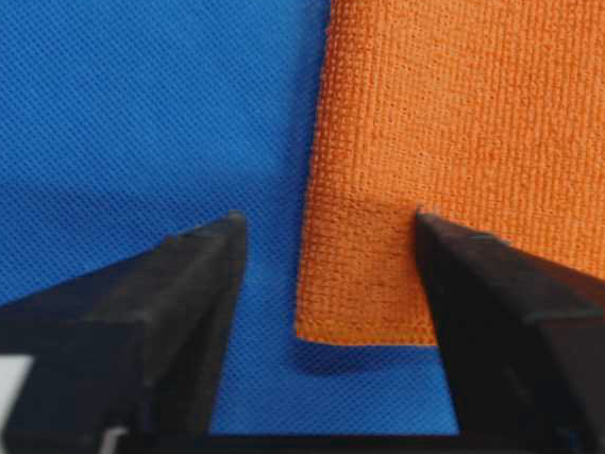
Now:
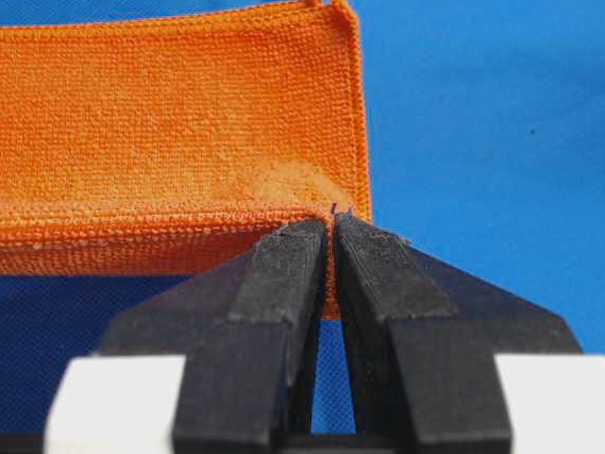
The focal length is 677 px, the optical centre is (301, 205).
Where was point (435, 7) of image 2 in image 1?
out of view
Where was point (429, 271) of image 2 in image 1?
on the gripper
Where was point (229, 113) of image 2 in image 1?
out of view
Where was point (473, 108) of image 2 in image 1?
out of view
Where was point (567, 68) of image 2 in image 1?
out of view
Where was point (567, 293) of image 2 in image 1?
out of view
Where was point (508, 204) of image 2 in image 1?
out of view
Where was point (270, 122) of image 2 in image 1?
out of view
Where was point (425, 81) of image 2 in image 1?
out of view
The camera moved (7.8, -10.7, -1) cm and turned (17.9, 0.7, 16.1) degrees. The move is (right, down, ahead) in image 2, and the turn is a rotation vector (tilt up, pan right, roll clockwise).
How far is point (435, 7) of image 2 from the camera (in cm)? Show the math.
In image 1: out of view, so can't triangulate
Depth: about 26.1 cm
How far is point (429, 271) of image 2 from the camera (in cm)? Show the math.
In image 1: it moves with the camera, so can't triangulate
Depth: about 9.8 cm
